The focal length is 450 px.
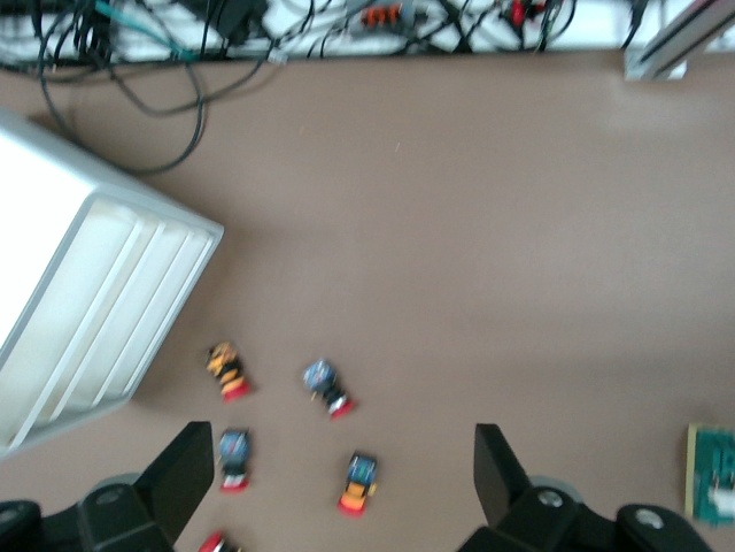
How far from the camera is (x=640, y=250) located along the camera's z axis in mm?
617

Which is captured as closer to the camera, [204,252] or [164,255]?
[164,255]

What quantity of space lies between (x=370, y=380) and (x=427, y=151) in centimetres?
33.2

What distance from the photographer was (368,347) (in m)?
0.626

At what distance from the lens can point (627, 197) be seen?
2.031 ft

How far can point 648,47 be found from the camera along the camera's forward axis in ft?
1.914

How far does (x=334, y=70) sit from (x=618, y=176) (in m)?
0.428

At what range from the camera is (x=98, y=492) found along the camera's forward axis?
0.346ft

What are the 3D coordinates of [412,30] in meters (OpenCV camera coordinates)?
(0.058, -0.349, 0.617)

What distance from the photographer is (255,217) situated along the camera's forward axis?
2.078 feet

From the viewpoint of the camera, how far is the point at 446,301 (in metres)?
0.624

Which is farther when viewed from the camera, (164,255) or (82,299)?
(164,255)

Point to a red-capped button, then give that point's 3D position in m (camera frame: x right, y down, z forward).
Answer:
[357, 484], at (-0.018, 0.273, 0.594)

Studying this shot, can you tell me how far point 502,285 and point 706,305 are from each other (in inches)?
11.22

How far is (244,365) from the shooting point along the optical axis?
0.631m

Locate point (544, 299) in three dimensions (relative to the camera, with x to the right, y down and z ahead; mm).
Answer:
(243, 26, 620)

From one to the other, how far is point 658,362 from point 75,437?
0.836 metres
